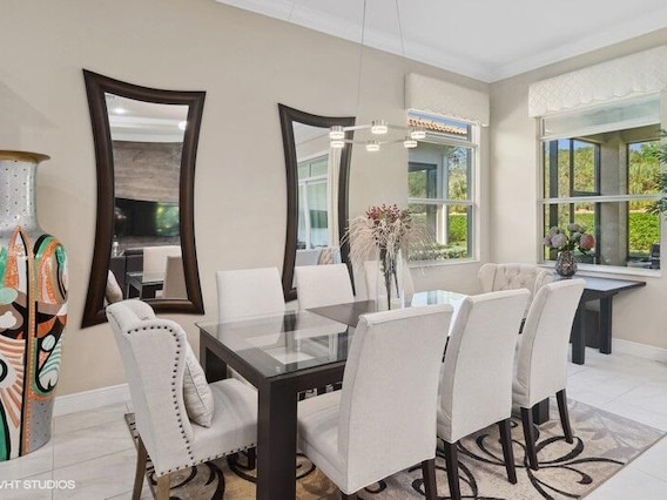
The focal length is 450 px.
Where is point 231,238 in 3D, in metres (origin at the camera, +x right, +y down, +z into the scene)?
(-0.85, -0.09, 3.79)

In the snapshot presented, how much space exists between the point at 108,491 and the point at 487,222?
4.82 meters

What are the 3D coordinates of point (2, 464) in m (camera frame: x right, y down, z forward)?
(-1.80, 1.17, 2.51)

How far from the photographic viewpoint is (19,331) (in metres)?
2.52

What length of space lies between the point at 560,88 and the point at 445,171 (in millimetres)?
1480

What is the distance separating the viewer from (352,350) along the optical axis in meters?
1.60

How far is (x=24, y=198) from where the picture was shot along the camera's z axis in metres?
2.64

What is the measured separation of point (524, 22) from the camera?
4.19m

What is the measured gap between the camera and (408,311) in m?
1.64

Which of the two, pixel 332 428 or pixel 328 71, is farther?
pixel 328 71

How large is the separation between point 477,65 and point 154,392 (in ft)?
16.8

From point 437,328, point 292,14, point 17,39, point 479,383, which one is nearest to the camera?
point 437,328

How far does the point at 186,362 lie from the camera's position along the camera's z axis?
1.75m

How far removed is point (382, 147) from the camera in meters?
4.75

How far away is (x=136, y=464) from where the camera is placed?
7.48 feet

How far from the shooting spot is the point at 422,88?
15.7 ft

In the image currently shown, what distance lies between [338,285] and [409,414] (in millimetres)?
1736

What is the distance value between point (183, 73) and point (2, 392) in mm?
2456

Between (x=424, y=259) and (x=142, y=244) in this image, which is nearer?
(x=142, y=244)

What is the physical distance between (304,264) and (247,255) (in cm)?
58

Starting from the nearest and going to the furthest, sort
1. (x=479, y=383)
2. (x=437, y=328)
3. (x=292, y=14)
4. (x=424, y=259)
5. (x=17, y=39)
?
(x=437, y=328) → (x=479, y=383) → (x=17, y=39) → (x=292, y=14) → (x=424, y=259)

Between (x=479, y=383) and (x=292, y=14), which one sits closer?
(x=479, y=383)

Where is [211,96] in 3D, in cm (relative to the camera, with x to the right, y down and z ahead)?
(-97, -123, 364)
